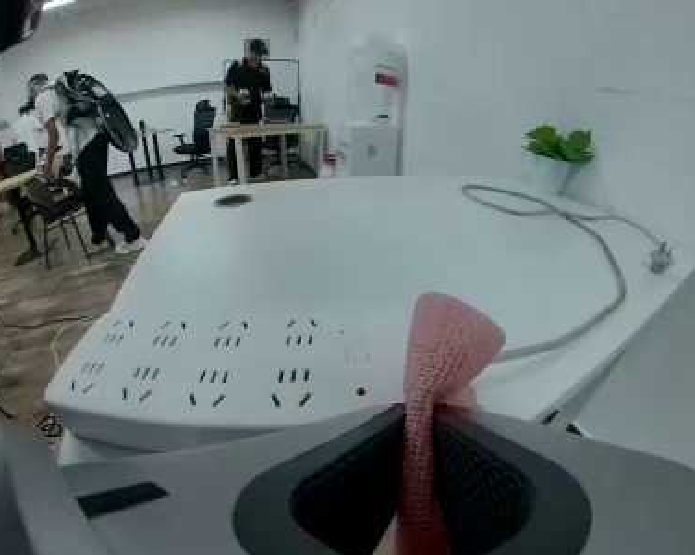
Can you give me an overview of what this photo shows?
A gripper holds a piece of pink knitted material over a white surface, where there is a power strip with a grey cable and plug. A small potted plant stands near the wall. In the background, two people are in a room with tables, chairs and a water dispenser.
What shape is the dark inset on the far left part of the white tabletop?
Round, looking like an oval
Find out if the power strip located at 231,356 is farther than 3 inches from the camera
Yes
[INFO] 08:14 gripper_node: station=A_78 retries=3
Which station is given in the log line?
A_78
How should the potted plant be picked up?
Gently by the pot, not the leaves
